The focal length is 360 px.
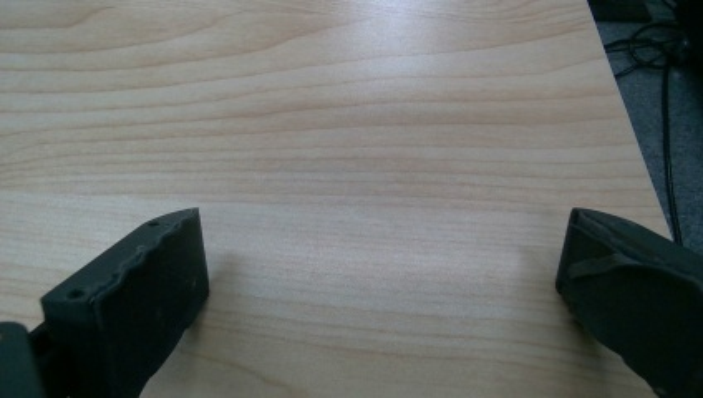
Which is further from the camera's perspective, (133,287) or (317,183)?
(317,183)

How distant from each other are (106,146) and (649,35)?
143.7 cm

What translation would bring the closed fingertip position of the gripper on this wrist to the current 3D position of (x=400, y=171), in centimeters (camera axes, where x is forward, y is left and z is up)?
(0.1, -0.7, 1.5)

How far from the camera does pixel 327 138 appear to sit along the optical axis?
0.392 feet

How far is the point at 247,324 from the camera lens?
3.69 inches

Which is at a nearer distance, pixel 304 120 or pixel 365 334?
pixel 365 334

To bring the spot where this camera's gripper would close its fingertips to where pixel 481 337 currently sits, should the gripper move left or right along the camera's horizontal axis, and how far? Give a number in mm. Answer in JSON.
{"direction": "right", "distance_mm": 25}

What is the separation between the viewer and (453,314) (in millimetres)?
95

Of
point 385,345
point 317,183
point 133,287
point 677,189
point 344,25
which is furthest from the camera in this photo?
point 677,189

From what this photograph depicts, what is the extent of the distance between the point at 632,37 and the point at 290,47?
133.5cm

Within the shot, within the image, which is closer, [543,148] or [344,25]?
[543,148]

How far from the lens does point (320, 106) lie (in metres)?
0.125

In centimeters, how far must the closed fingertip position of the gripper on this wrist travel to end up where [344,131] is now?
3.2

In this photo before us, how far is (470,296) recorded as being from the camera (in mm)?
97

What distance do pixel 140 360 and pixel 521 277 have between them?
3.60 inches

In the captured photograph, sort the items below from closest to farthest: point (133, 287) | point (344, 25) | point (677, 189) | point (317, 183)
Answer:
point (133, 287), point (317, 183), point (344, 25), point (677, 189)

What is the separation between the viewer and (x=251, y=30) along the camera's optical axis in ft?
0.468

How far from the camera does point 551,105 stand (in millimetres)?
125

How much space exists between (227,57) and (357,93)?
0.171ft

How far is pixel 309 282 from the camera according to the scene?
0.098 meters

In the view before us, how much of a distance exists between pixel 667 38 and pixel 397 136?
4.563ft

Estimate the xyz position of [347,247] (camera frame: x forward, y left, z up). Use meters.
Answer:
(0.103, 0.001, -0.014)

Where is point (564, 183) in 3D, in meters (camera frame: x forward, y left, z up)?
(0.112, -0.067, 0.005)

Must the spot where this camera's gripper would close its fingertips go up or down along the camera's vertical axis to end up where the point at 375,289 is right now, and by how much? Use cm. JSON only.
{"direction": "down", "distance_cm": 1.8}

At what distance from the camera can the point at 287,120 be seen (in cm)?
12.3

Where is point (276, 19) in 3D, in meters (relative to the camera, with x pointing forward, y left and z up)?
(0.146, 0.030, 0.073)

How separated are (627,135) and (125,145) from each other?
0.167 m
